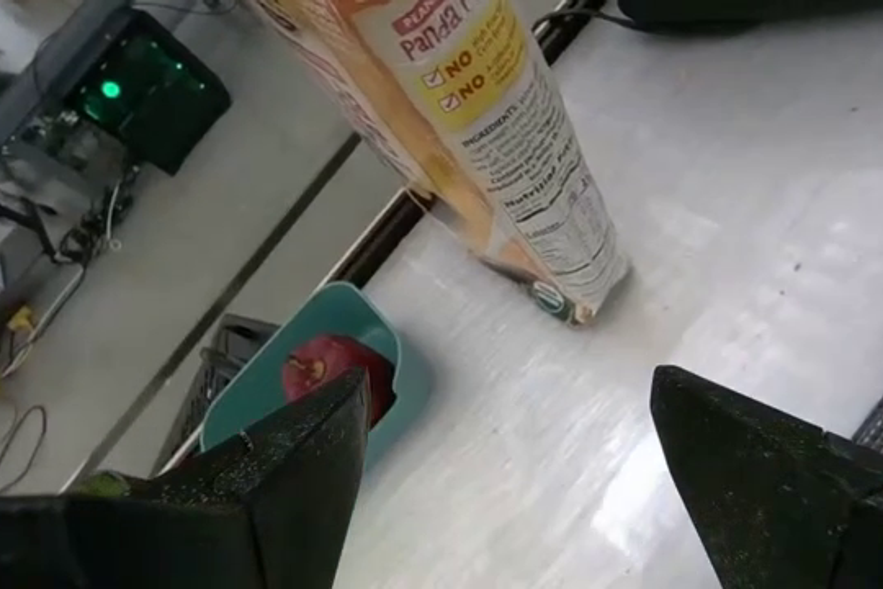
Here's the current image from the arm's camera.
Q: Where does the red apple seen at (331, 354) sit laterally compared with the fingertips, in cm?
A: 9.2 cm left
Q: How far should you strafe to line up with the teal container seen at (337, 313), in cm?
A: 10.3 cm left
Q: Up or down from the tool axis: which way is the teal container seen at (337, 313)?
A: down
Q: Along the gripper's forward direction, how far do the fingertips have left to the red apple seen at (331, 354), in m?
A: approx. 0.195 m
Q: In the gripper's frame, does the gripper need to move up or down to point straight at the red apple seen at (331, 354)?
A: down
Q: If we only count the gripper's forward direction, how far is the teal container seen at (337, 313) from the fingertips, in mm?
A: approx. 261 mm
